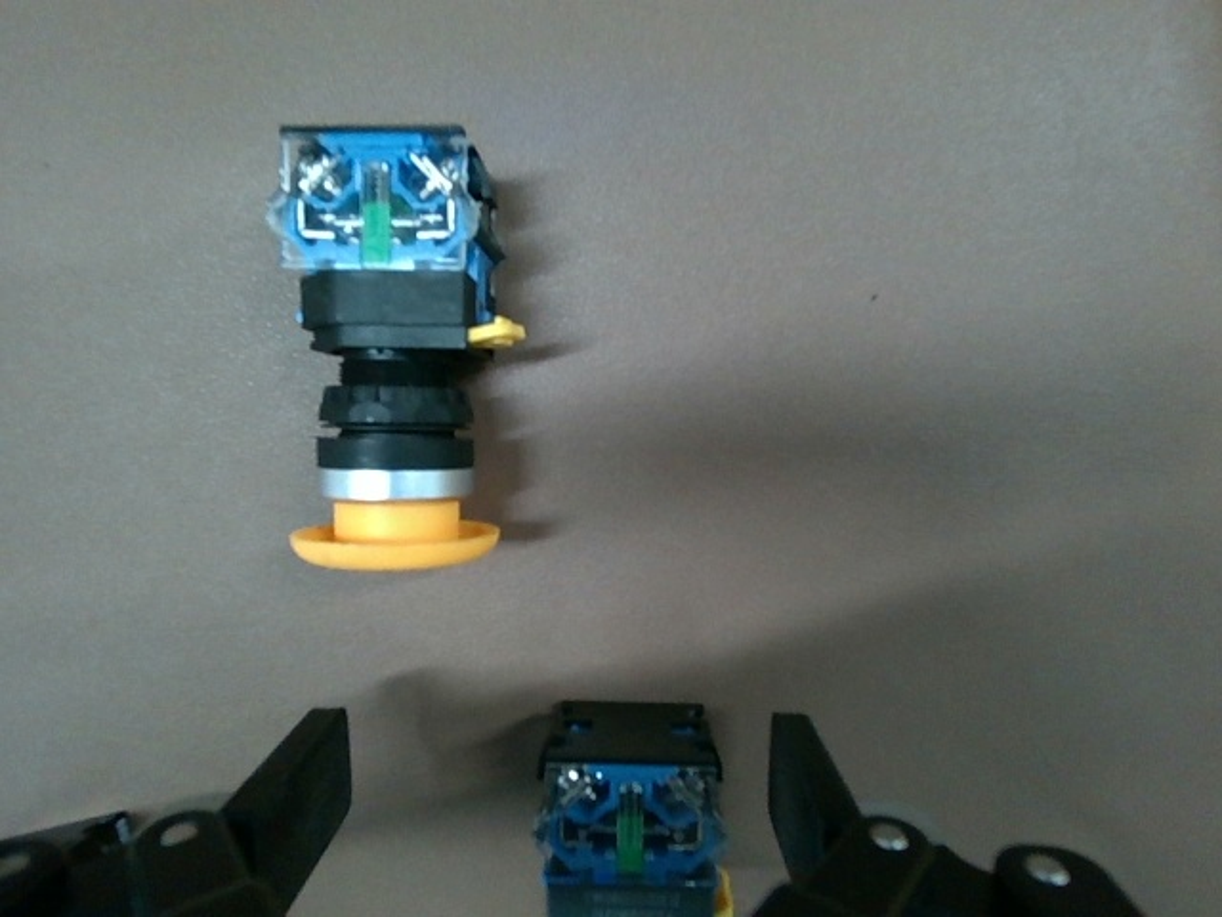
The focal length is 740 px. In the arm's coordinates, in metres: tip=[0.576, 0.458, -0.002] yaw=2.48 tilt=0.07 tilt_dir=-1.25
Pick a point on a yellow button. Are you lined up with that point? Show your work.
Yellow button: at (627, 812)
Going straight down, the gripper lands at: (567, 730)
Offset right in the picture ≈ 0.014 m
Offset up in the picture ≈ -0.006 m
Picture right, in the arm's axes = (cos(yaw), sin(yaw)) = (cos(2.48), sin(2.48)) = (-0.789, 0.614)
Picture up, in the arm's axes = (-sin(yaw), cos(yaw)) = (-0.614, -0.789)
Move = offset right × picture right + offset up × picture up = 0.014 × (-0.789, 0.614) + (-0.006) × (-0.614, -0.789) = (-0.007, 0.013) m
Target = tip + move = (0.576, 0.458) + (-0.007, 0.013) = (0.569, 0.471) m
Length of the move = √((-0.007)² + 0.013²) = 0.015 m
Lined up (within 0.02 m)? 0.015 < 0.02, so yes
